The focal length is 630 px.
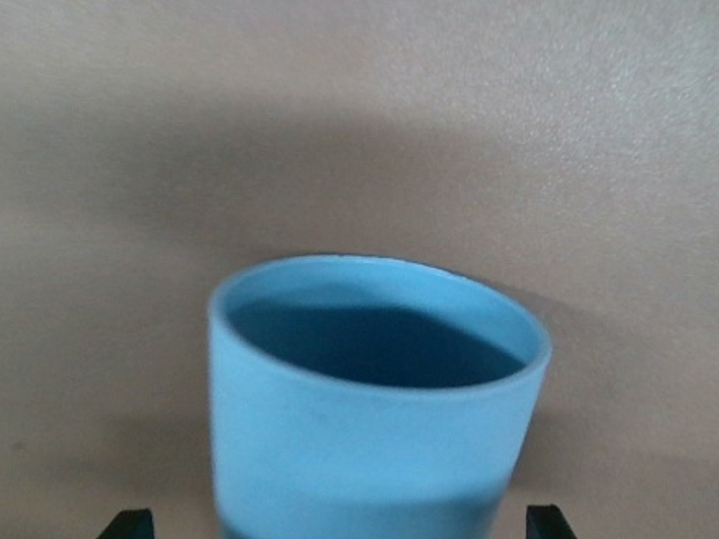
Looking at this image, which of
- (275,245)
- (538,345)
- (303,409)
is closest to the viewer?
(303,409)

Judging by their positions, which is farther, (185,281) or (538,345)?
(185,281)

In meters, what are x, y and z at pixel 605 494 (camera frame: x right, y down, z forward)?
(0.071, 0.065, 0.177)

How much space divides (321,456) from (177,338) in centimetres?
7.7

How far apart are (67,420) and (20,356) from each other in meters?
0.024

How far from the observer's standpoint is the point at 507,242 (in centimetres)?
16.5

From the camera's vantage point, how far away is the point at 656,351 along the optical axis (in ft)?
0.546

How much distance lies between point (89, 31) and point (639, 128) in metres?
0.142

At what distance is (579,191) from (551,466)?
7.8cm

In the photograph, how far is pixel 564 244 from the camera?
0.164 metres

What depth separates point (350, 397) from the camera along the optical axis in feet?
0.380

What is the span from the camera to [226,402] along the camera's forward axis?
5.23 inches

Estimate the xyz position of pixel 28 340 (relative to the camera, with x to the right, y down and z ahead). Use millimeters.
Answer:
(-97, 21, 188)

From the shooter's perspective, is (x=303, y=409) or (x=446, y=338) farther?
(x=446, y=338)

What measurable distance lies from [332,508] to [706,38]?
0.453ft

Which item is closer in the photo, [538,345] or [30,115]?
[538,345]

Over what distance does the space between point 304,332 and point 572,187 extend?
0.079 m

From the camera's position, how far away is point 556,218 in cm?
16.2

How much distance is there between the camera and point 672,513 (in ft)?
0.576

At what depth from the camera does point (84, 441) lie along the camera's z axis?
19.4 centimetres

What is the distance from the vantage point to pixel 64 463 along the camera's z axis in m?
0.196

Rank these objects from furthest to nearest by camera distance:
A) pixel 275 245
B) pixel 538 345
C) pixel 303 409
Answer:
pixel 275 245 → pixel 538 345 → pixel 303 409

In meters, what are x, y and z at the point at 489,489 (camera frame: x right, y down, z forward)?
(0.028, 0.048, 0.134)
